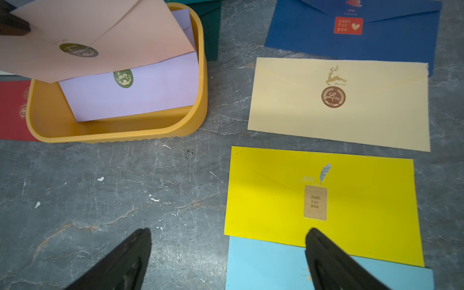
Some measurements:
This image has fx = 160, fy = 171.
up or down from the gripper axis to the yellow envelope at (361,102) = up
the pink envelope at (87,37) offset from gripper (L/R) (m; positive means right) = -0.152
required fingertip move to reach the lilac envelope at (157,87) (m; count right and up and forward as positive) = (-0.106, +0.051, +0.185)
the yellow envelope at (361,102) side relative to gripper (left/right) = right
